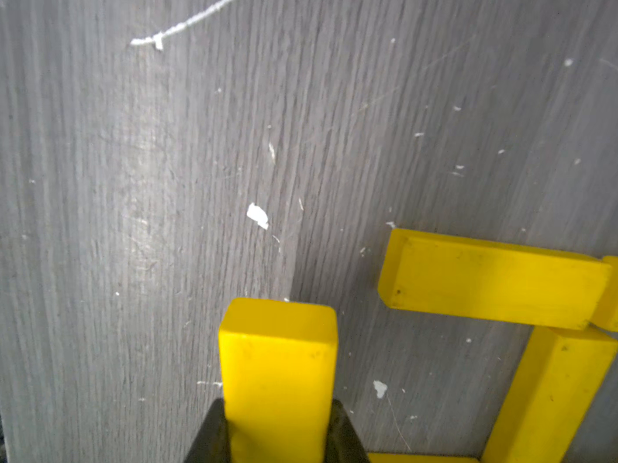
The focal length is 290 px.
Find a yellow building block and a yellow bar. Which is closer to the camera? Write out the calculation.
Yellow building block: pixel (443, 274), depth ~ 11.5 cm
Yellow bar: pixel (277, 339), depth ~ 6.7 cm
Depths: 6.7 < 11.5
Closer: yellow bar
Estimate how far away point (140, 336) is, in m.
0.136
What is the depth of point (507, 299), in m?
0.118
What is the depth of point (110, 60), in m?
0.104
